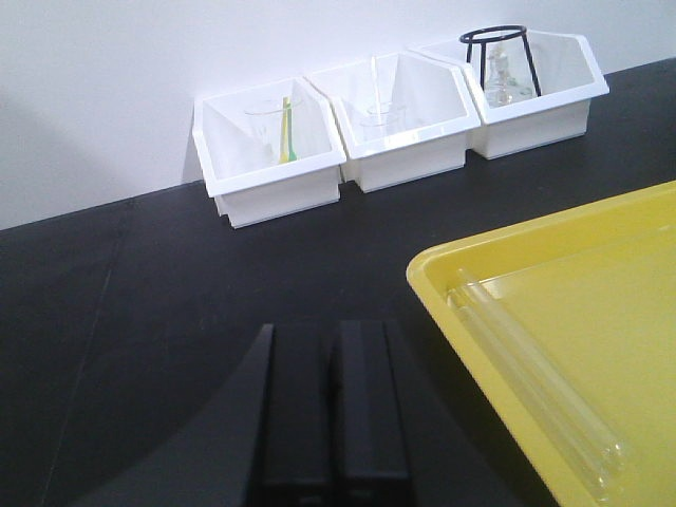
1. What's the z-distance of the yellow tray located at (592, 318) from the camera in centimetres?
35.6
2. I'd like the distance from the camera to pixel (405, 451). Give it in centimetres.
7.5
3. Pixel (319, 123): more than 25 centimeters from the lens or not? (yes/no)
yes
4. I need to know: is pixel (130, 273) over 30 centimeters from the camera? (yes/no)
yes
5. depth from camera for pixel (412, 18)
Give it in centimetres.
75.6
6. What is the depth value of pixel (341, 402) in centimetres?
8.7
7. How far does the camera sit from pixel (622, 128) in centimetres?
64.7
